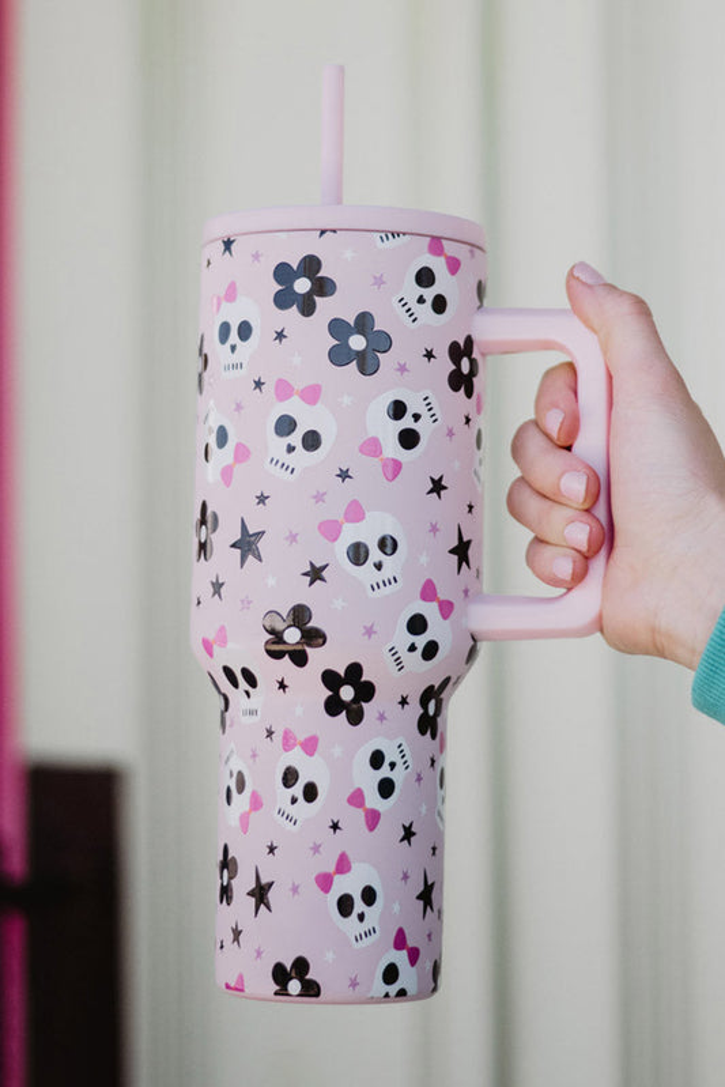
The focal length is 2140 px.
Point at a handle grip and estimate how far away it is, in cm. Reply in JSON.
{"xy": [588, 448], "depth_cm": 77.5}
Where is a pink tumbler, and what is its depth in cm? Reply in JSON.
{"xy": [348, 572], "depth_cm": 72.3}
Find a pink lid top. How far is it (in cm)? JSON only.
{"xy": [346, 223], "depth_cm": 73.0}
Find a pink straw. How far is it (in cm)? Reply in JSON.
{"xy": [332, 132], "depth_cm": 76.3}
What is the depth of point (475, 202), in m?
1.064
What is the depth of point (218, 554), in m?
0.742
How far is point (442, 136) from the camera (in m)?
1.078
